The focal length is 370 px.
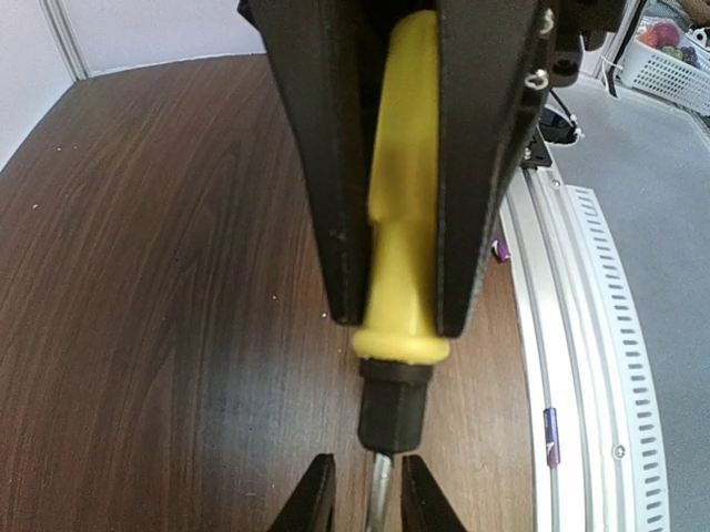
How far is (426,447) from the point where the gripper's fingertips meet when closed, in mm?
156

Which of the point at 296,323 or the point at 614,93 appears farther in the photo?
the point at 614,93

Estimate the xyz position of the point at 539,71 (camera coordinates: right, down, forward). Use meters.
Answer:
(0.040, -0.047, 0.071)

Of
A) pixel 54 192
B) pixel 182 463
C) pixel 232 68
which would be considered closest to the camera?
pixel 182 463

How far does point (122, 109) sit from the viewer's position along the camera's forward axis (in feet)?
1.417

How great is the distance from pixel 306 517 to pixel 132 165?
1.428ft

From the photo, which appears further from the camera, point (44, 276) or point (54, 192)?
point (54, 192)

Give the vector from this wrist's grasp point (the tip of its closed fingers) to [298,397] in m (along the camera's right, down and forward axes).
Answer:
(-0.046, 0.030, 0.153)

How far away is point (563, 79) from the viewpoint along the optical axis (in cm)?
8.9

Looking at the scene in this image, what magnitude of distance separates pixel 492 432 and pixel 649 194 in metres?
0.377

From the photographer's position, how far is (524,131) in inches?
3.03

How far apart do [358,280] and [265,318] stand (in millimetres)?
223

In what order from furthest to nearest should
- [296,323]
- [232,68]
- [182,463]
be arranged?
[232,68]
[296,323]
[182,463]

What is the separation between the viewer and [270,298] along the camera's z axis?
28.5 centimetres

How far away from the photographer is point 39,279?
282mm

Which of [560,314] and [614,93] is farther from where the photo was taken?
[614,93]

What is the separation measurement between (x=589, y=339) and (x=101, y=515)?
0.408m

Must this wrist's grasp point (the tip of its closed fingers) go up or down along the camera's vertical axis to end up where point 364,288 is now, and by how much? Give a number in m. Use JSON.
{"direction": "up", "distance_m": 0.051}

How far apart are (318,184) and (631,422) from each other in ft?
1.026

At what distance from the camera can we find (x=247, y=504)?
0.672ft

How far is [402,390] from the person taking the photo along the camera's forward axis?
0.213ft

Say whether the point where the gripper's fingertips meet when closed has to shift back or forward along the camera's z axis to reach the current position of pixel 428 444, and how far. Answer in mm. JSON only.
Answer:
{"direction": "forward", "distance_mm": 139}

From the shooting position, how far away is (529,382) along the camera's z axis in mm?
256

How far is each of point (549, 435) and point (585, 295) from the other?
5.23 inches

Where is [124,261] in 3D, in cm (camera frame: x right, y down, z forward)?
(-22.2, -1.5, 29.7)

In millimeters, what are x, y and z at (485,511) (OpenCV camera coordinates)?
(81, 157, 207)

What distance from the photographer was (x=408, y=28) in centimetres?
6.4
